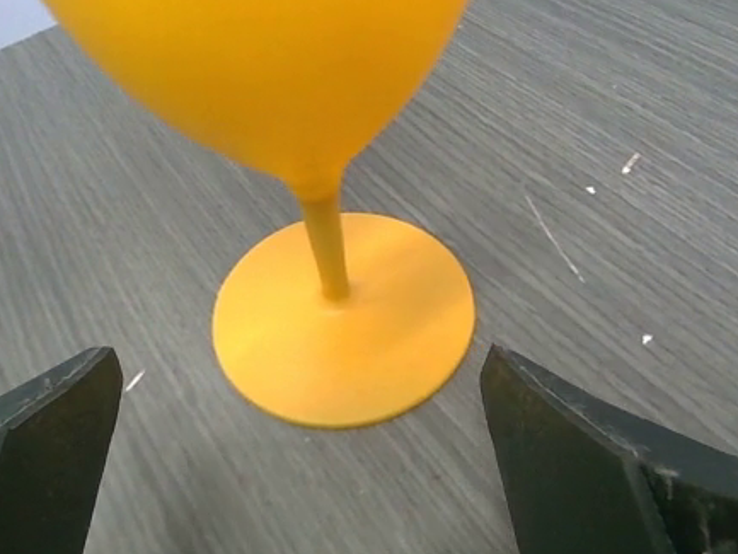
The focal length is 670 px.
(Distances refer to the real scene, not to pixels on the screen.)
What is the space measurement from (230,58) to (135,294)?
133 mm

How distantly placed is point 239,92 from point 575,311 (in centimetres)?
12.4

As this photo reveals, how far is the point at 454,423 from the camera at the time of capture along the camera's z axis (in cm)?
16.9

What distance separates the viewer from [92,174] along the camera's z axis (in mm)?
243

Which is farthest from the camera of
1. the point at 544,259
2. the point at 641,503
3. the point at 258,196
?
the point at 258,196

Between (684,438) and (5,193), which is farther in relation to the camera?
(5,193)

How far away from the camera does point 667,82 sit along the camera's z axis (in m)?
0.24

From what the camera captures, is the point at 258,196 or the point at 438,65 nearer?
the point at 258,196

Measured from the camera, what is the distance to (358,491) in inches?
6.26

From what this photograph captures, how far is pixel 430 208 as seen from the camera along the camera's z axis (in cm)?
21.6

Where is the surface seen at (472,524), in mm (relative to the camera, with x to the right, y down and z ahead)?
(23, 56, 153)

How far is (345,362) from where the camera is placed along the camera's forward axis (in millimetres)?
179

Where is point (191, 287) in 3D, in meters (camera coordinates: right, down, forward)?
(-0.055, 0.003, 0.204)

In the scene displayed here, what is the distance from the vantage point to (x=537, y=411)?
4.60 inches

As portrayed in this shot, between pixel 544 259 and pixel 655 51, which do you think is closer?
pixel 544 259

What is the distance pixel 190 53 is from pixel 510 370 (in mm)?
83

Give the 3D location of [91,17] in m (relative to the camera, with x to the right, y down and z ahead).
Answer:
(-0.037, -0.034, 0.086)

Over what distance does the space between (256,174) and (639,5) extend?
0.17 meters

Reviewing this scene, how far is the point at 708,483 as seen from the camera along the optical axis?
2.98 inches

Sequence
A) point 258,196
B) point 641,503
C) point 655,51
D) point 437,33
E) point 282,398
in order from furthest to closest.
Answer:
point 655,51 → point 258,196 → point 282,398 → point 437,33 → point 641,503

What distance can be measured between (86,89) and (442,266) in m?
0.18

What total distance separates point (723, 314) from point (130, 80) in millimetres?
158

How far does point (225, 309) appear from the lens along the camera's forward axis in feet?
0.64
